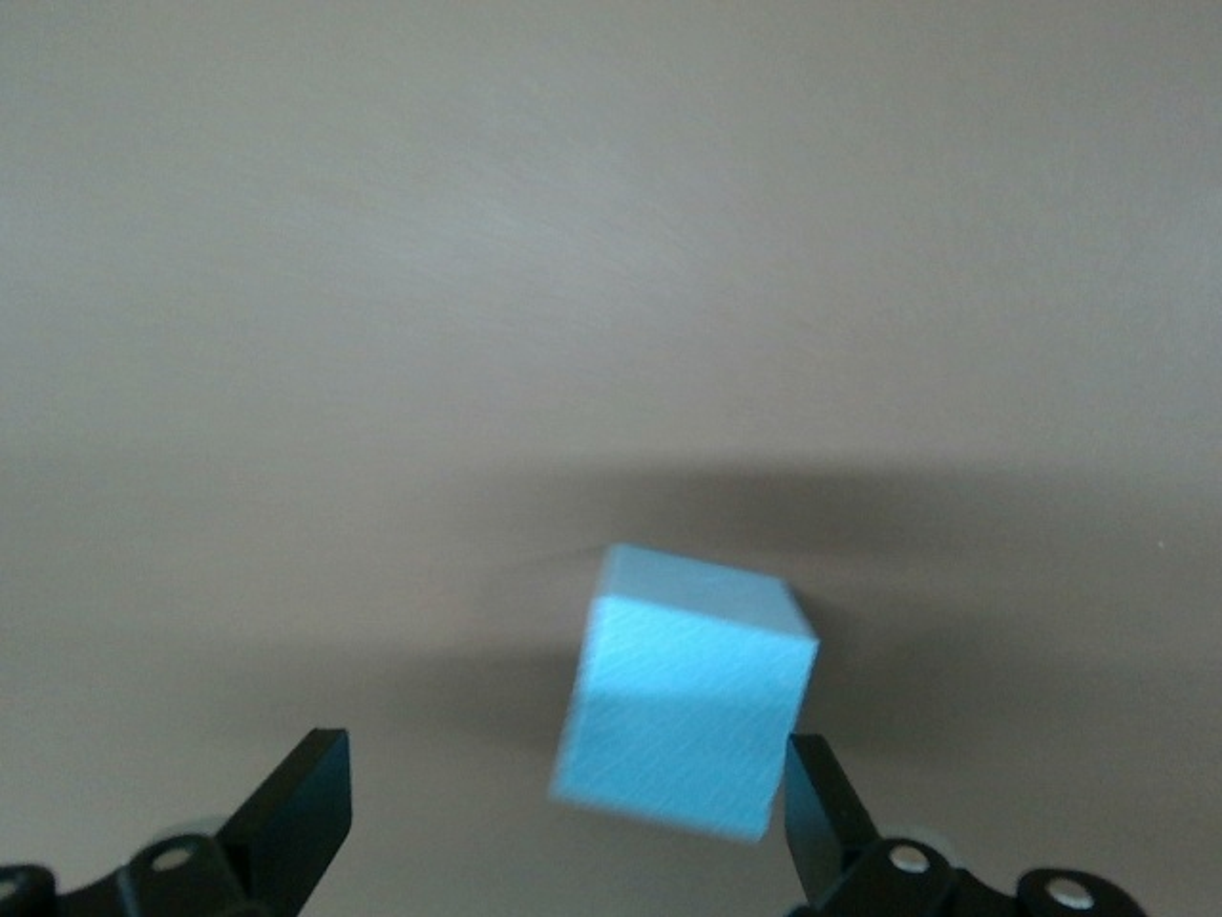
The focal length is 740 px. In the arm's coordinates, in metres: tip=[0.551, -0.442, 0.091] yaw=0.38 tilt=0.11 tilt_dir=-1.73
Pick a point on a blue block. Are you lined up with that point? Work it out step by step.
Blue block: pixel (686, 692)
Where the gripper would land: (580, 698)
Gap right in the picture ≈ 0.027 m
Gap up in the picture ≈ 0.002 m
Picture right, in the arm's axes = (cos(yaw), sin(yaw)) = (cos(0.38), sin(0.38)) = (0.929, 0.371)
Picture up, in the arm's axes = (-sin(yaw), cos(yaw)) = (-0.371, 0.929)
Move = gap right × picture right + gap up × picture up = 0.027 × (0.929, 0.371) + 0.002 × (-0.371, 0.929) = (0.024, 0.012) m
Target = tip + move = (0.551, -0.442) + (0.024, 0.012) = (0.575, -0.430) m
Distance to move = √(0.024² + 0.012²) = 0.027 m
Lined up (within 0.02 m)? 0.027 ≥ 0.02, so no
